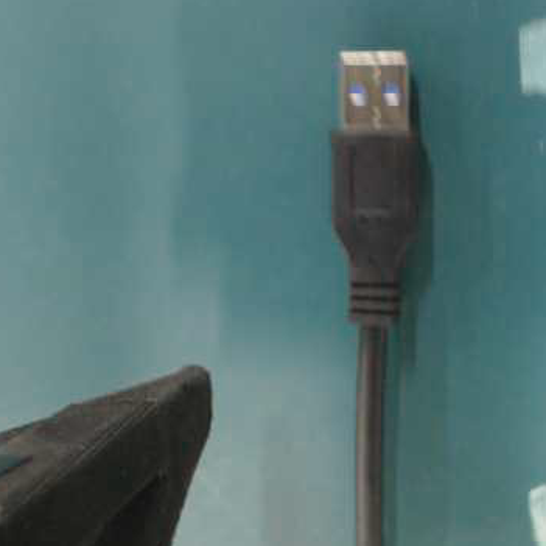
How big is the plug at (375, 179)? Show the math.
True size ≈ 4.8 cm
Edges: (375, 52), (375, 325)
Size in pixels = 325 − 52 = 273 px
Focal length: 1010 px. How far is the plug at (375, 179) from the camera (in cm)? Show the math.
Distance = focal length × true size ÷ size in pixels = 1010 × 4.8 ÷ 273 = 17.8 cm
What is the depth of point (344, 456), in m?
0.199
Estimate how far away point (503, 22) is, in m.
0.176
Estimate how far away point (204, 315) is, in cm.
19.1
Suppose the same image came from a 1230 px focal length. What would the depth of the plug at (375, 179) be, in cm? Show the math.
Distance = focal length × true size ÷ size in pixels = 1230 × 4.8 ÷ 273 = 21.6 cm
